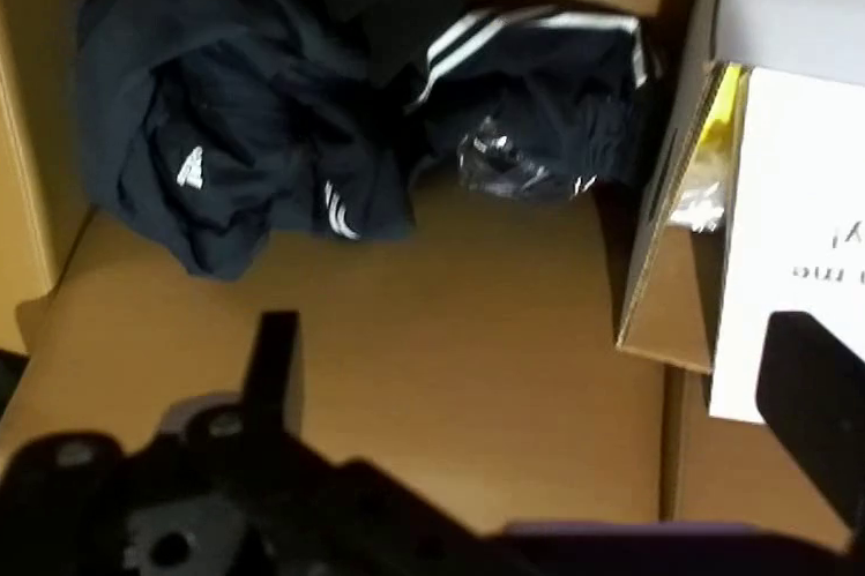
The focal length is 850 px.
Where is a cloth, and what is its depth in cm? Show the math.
Position in the image: (231, 111)
Opposite edges: (79, 120), (374, 88)
Size in pixels = √((374 − 79)² + (120 − 88)²) = 297 px
Real size ≈ 22.8 cm
Depth = focal length × real size ÷ size in pixels = 850 × 22.8 ÷ 297 = 65.3 cm
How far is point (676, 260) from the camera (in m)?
0.80
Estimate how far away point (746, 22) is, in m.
0.60
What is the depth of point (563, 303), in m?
0.81
